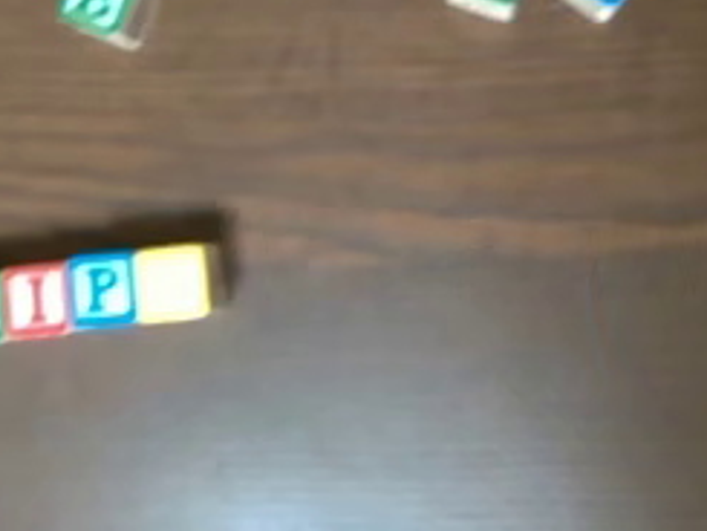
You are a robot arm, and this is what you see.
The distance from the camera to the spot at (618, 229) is 40.3 centimetres.
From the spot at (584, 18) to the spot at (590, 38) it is 0.9 centimetres.
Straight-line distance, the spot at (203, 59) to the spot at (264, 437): 17.3 centimetres.
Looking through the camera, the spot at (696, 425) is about 40.1 centimetres away.
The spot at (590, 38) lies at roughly 40.1 centimetres from the camera.
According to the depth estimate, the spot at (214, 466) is 43.4 centimetres from the camera.
